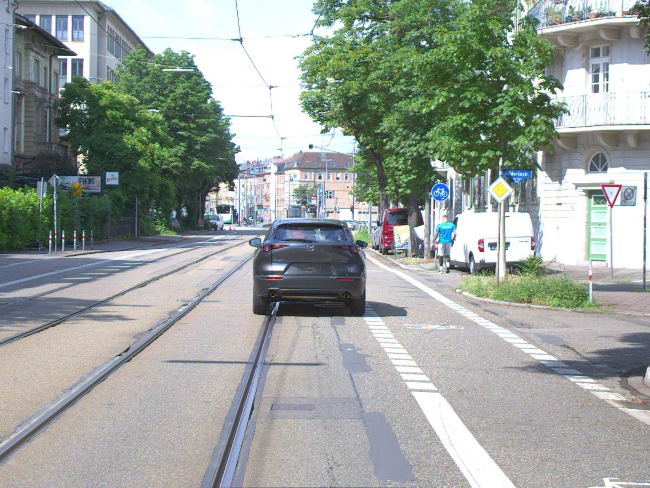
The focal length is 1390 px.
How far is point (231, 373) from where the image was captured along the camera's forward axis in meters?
13.7

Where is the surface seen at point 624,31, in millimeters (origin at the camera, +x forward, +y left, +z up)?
(43737, -9385, 6618)

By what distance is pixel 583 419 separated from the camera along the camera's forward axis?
37.3ft

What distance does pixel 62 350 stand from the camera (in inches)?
616

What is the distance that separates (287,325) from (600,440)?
10.1 metres

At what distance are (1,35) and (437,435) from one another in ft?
228

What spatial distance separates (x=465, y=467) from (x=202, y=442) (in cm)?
188

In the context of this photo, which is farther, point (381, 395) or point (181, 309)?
point (181, 309)

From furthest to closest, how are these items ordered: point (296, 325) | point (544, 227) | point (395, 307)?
1. point (544, 227)
2. point (395, 307)
3. point (296, 325)

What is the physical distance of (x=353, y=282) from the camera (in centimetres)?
2095

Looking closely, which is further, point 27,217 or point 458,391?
point 27,217

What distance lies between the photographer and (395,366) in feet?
48.7

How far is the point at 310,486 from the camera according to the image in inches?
315

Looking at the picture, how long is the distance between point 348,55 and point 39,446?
4560 cm

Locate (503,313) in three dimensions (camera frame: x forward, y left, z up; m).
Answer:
(24.59, -3.15, -1.21)

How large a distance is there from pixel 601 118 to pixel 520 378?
32.4 meters

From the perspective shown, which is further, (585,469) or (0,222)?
(0,222)

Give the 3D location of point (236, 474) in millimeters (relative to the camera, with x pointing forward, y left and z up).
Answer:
(8618, 549, -1417)

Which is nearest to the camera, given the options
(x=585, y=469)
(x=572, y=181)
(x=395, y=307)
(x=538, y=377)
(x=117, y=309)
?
(x=585, y=469)

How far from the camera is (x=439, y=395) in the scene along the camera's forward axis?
12.4 metres

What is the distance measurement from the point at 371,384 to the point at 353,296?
26.1ft

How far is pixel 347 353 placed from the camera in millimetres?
16126

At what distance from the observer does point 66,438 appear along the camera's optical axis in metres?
9.59
